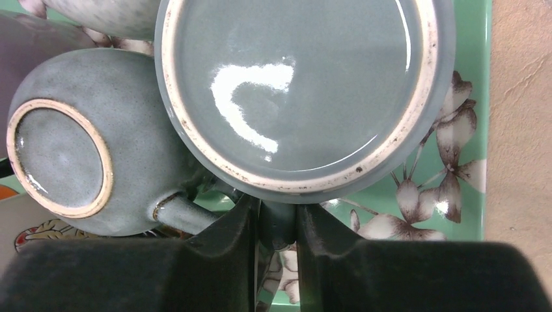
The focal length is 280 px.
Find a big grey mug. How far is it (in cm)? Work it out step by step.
Pixel: (106, 166)
Opposite edges: (54, 58), (143, 231)
Span in the image = √((143 − 54)² + (231 − 58)²) = 195 px
True span ≈ 8.6 cm
Distance from the camera = focal length × true span ÷ span in the image = 280 × 8.6 ÷ 195 = 12.3 cm
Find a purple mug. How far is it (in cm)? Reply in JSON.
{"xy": [37, 38], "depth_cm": 15.7}
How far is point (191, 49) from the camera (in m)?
0.10
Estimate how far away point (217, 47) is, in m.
0.10
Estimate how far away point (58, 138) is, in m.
0.12
